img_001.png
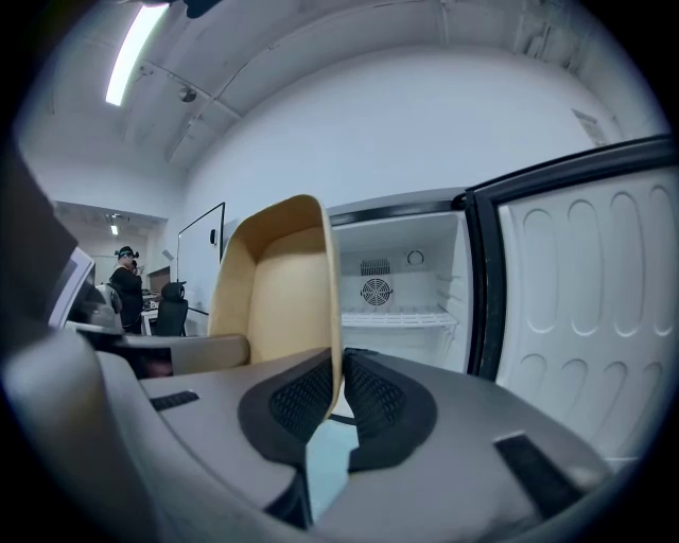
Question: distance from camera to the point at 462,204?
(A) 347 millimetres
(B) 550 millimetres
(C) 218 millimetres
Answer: C

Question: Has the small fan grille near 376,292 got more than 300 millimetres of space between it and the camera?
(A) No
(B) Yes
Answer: B

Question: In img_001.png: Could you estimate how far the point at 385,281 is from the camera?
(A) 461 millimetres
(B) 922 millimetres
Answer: A

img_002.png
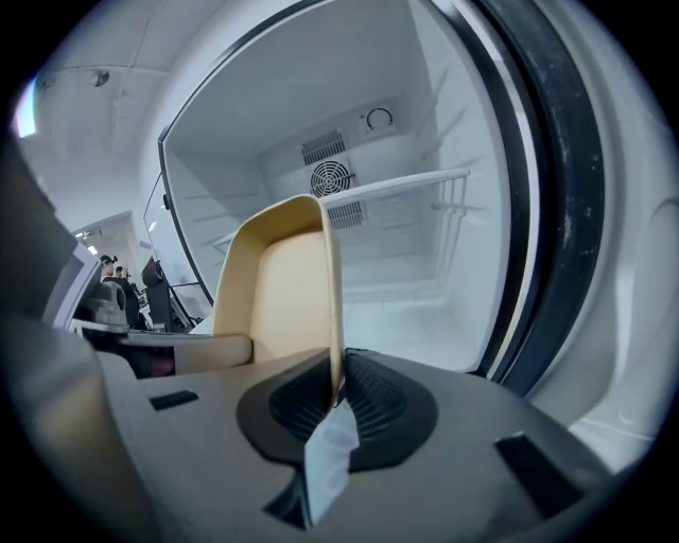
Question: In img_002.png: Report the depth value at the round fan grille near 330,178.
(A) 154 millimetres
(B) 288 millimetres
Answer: B

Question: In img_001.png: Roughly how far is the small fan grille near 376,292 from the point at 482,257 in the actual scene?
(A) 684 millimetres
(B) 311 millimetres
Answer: B

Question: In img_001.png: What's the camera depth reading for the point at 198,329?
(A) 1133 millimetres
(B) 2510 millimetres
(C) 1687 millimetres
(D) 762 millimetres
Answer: C

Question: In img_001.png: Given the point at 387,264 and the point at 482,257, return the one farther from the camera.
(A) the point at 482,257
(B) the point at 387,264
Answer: B

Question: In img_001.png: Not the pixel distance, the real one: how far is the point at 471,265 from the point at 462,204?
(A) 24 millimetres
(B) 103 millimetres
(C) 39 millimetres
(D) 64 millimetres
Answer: B

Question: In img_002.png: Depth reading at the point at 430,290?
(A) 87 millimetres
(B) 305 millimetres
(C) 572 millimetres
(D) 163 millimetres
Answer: B

